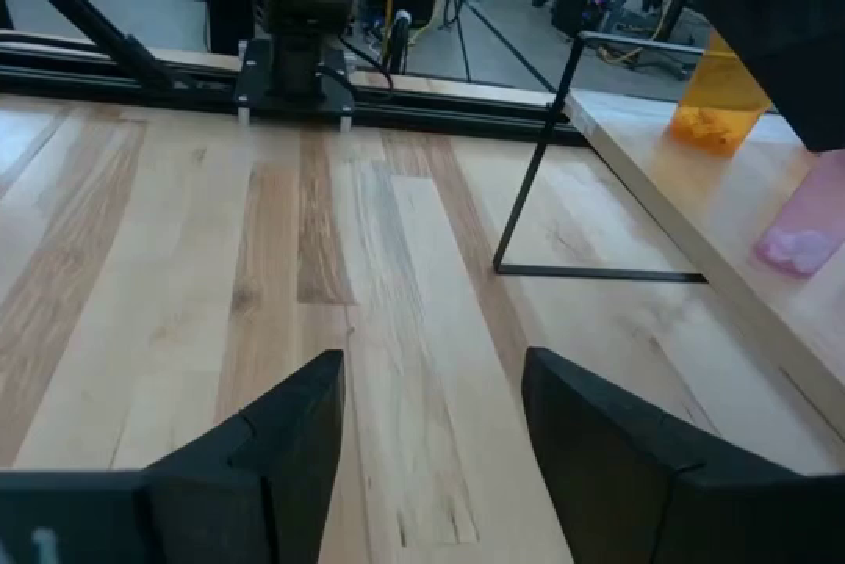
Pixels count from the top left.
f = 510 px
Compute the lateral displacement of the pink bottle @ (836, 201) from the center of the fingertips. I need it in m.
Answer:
Right: 0.147 metres
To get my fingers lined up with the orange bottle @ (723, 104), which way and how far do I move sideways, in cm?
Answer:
Right: 16.3 centimetres
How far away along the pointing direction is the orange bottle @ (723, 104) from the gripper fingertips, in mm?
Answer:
182 millimetres
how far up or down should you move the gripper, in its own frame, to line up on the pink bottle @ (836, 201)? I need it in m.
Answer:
Up: 0.021 metres
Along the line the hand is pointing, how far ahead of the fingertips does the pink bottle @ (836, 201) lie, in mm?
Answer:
81 millimetres
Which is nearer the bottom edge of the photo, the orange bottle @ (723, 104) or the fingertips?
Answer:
The fingertips
